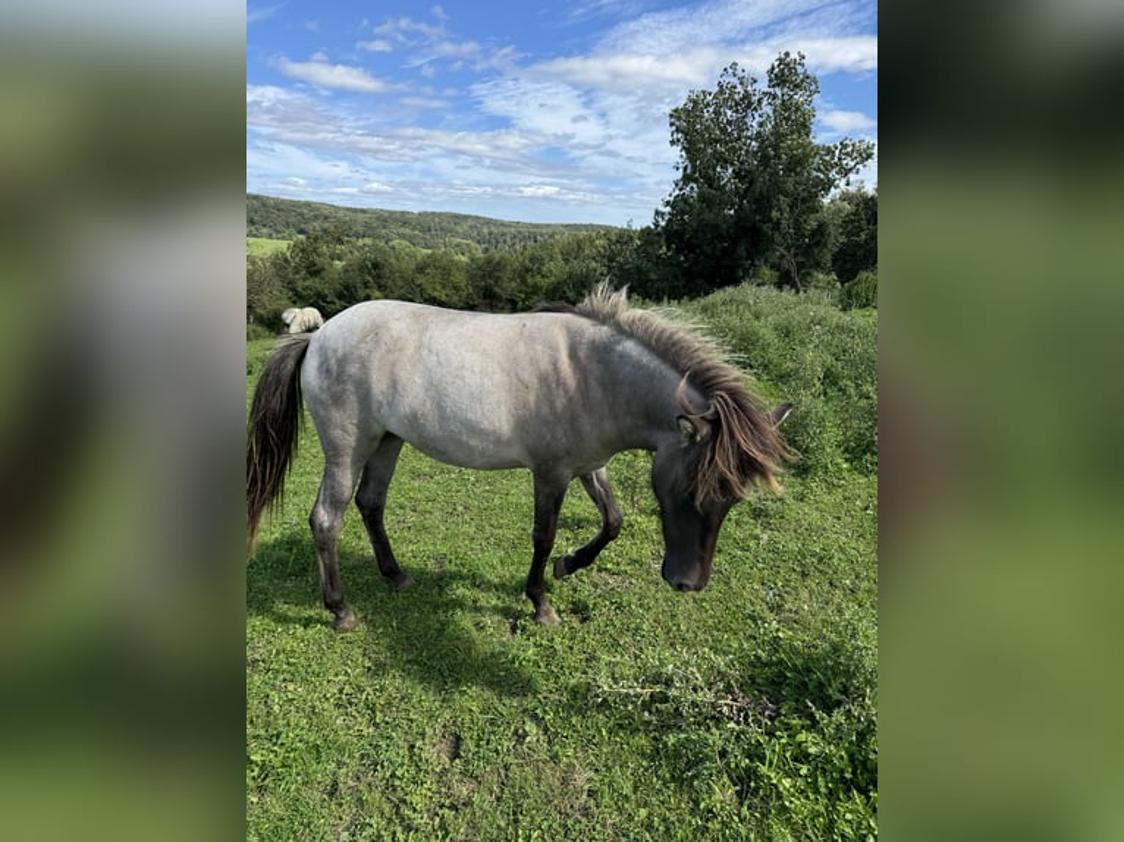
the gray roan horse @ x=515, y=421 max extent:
2.12 meters
